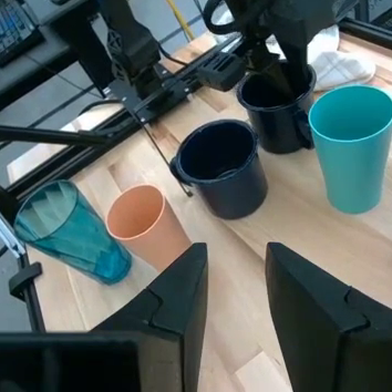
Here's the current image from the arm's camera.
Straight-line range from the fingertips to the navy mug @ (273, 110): thirty-six centimetres.
